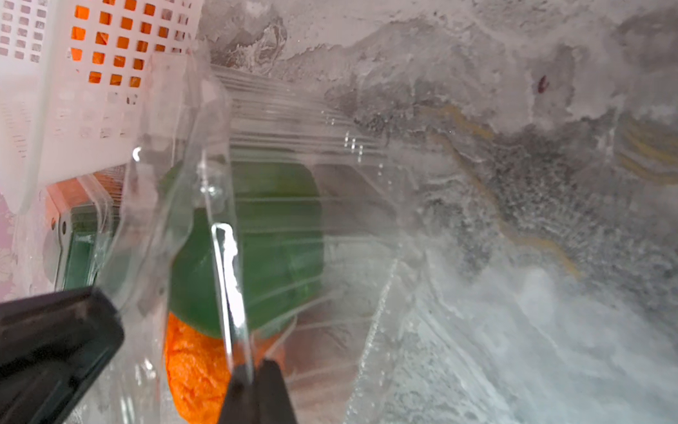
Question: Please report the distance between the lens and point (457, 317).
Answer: 17.4cm

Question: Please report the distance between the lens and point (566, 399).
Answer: 15.4cm

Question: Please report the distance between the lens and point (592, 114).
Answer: 14.4cm

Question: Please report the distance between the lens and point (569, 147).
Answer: 14.8cm

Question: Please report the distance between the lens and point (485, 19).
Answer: 16.1cm

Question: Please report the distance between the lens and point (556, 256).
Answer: 15.3cm

